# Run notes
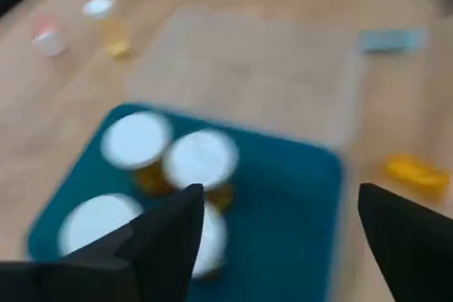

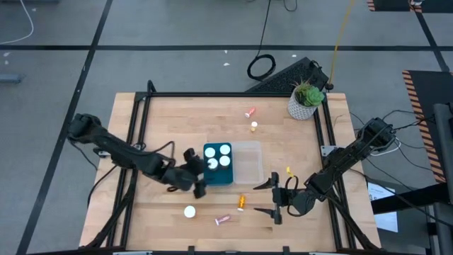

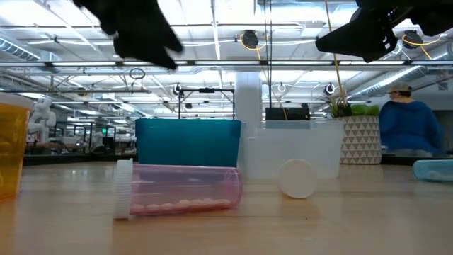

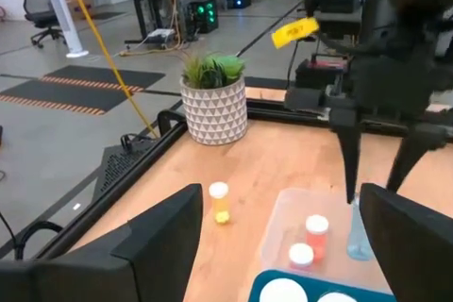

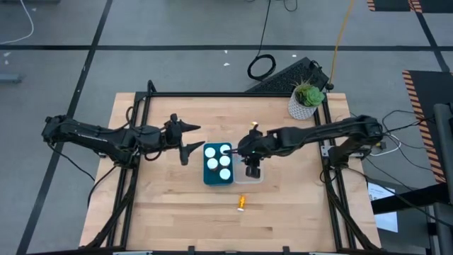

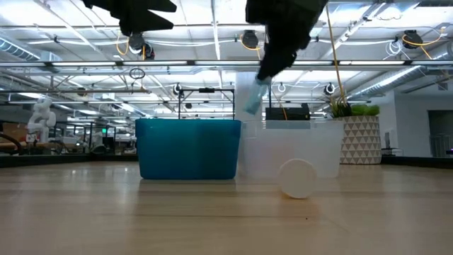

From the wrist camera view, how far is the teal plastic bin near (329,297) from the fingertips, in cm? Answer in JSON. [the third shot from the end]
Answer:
{"value_cm": 22}
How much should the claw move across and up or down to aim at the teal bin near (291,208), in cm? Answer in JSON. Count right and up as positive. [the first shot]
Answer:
{"right_cm": 2, "up_cm": -9}
